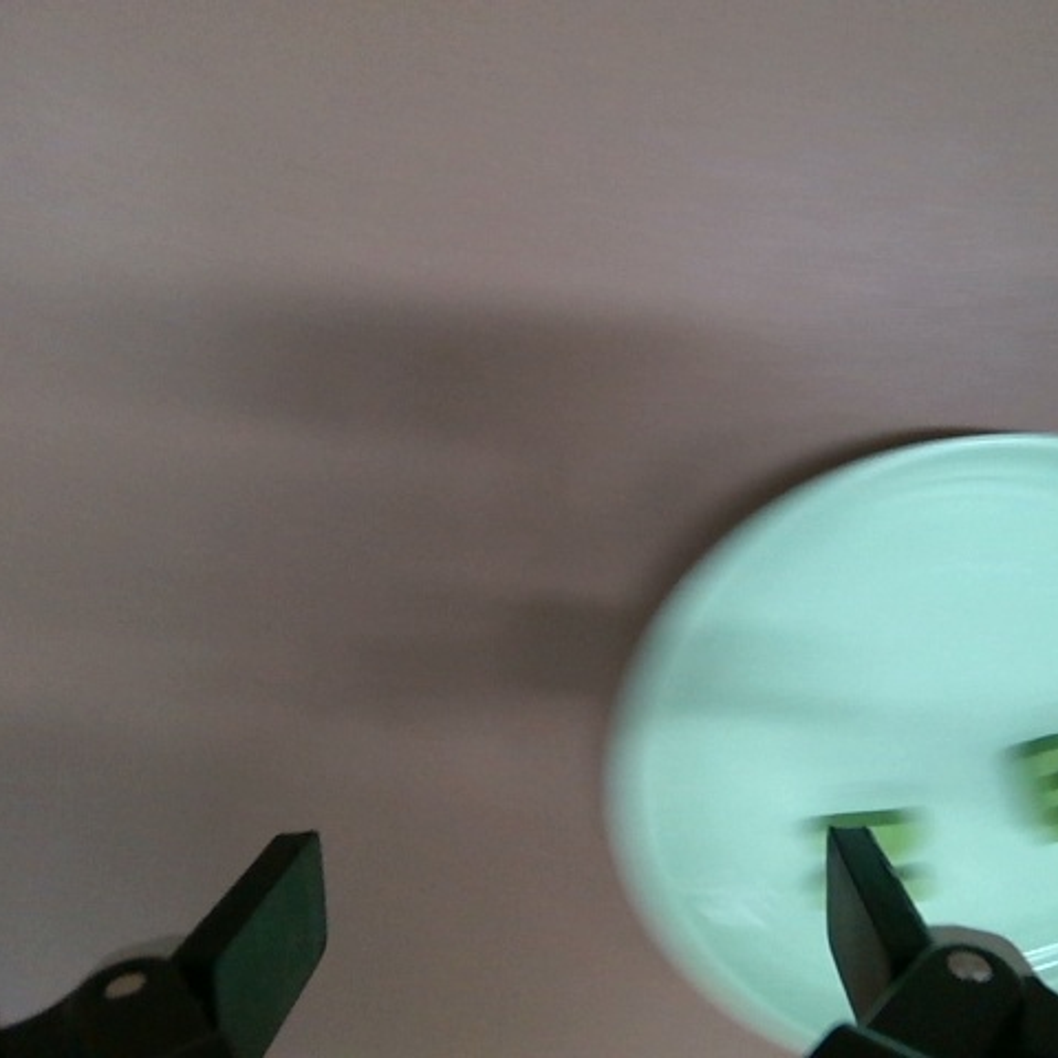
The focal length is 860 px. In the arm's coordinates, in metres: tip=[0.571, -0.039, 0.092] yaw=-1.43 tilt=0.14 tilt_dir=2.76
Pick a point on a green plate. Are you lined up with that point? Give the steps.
Green plate: at (1034, 655)
Spot straight below the gripper: (614, 656)
Error right in the image ~ 0.123 m
Error up in the image ~ 0.003 m
Image right, in the arm's axes = (cos(yaw), sin(yaw)) = (cos(-1.43), sin(-1.43)) = (0.140, -0.990)
Image up, in the arm's axes = (-sin(yaw), cos(yaw)) = (0.990, 0.140)
Move = error right * image right + error up * image up = 0.123 * (0.140, -0.990) + 0.003 * (0.990, 0.140) = (0.020, -0.121) m
Goal = tip + move = (0.571, -0.039) + (0.020, -0.121) = (0.591, -0.160) m
Length of the move = sqrt(0.020**2 + (-0.121)**2) = 0.123 m
Lined up (within 0.02 m)? 0.123 >= 0.02, so no
